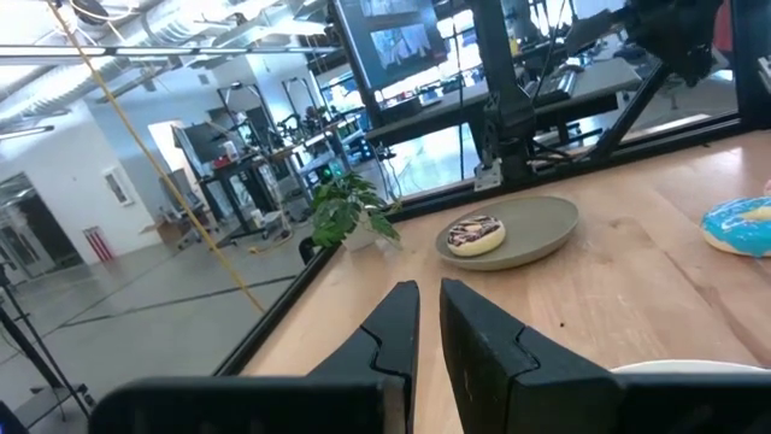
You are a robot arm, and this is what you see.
> How far to the left or right of where the gripper is pointing is the blue-iced donut? Measure in centimeters. A rough figure will do.
31 to the right
> tcp to the blue-iced donut along the approach axis, how far
Measure in centimeters. A rough figure will do.
24
